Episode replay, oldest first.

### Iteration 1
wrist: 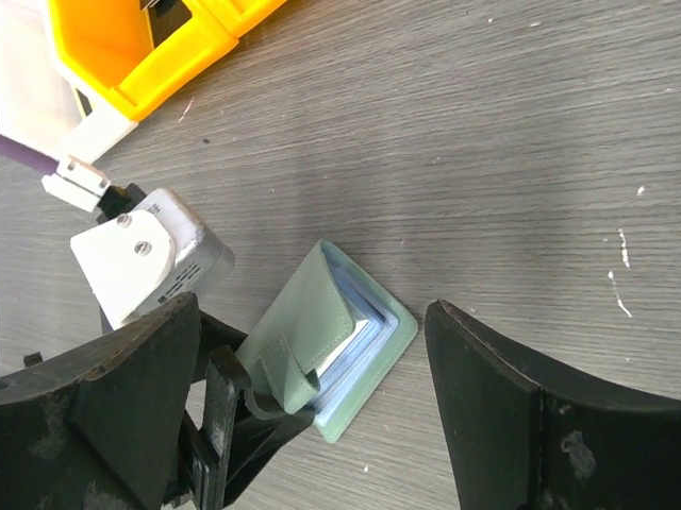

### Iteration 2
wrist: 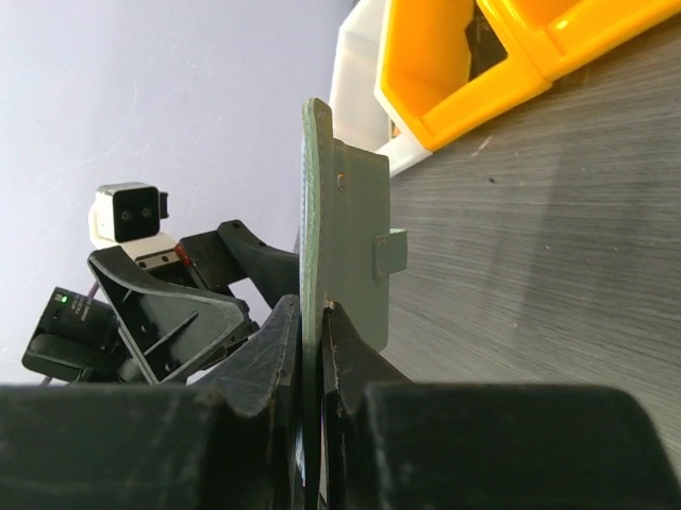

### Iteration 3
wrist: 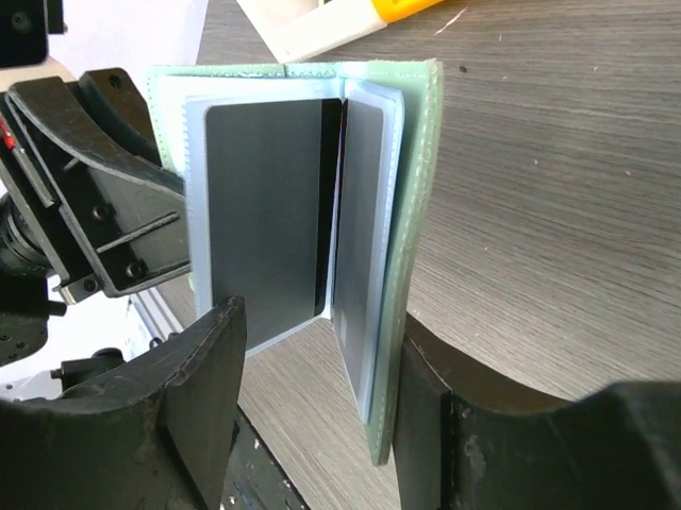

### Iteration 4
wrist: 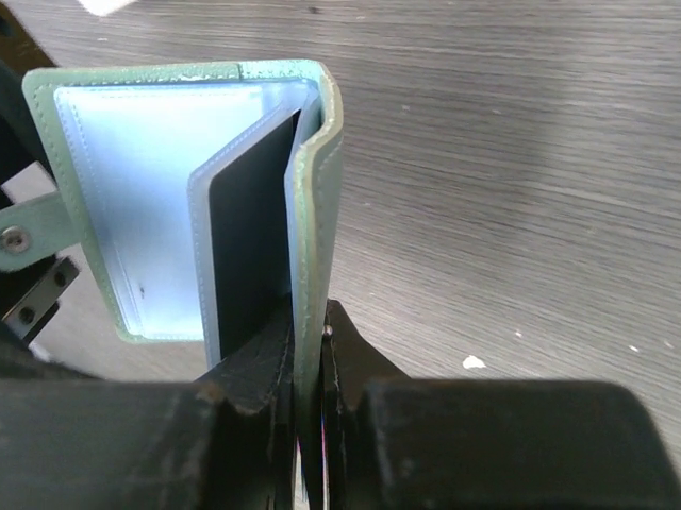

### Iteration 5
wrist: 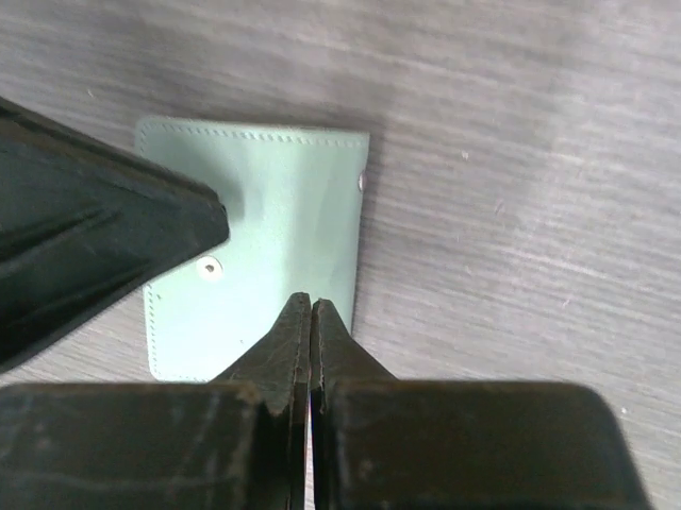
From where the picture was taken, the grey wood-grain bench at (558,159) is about 153 mm away.
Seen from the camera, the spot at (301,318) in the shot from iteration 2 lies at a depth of 112 mm.
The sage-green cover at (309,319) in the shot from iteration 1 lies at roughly 250 mm from the camera.
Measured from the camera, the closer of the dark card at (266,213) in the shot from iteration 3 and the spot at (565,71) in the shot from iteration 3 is the dark card at (266,213) in the shot from iteration 3.
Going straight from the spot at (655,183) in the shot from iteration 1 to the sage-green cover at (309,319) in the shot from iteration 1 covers 171 mm.
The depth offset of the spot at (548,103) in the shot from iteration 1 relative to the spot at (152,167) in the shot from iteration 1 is -171 mm.
